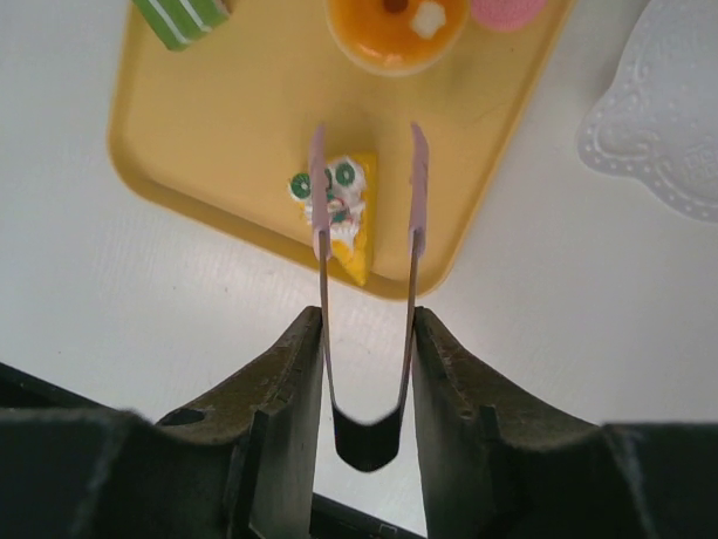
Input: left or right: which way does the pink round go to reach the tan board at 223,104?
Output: left
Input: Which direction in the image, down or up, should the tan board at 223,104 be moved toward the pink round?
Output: up
